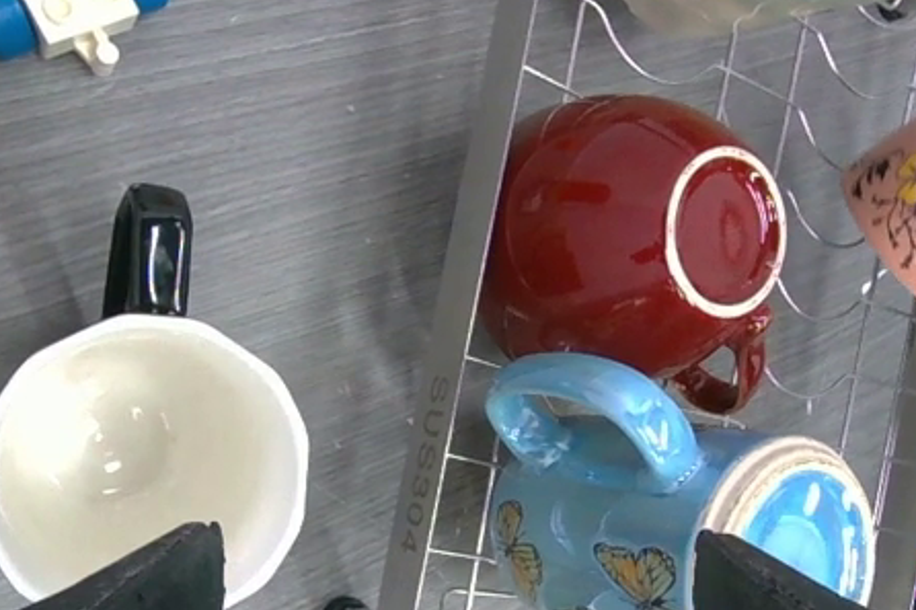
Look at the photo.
claw tip to the red mug seen at (635, 249) distance = 16.6 cm
range to the blue mug seen at (619, 481) from gripper tips = 15.3 cm
